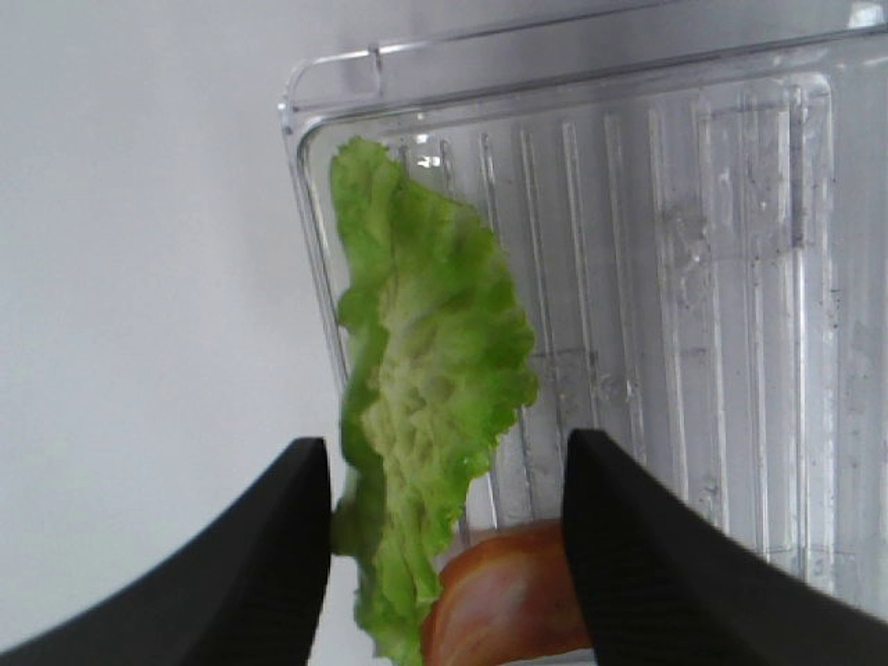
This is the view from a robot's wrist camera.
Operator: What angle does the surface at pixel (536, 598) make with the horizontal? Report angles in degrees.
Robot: 1
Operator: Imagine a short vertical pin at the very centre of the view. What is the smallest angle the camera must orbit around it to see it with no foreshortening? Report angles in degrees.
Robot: 72
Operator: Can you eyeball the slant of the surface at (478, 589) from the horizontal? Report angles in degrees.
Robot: 21
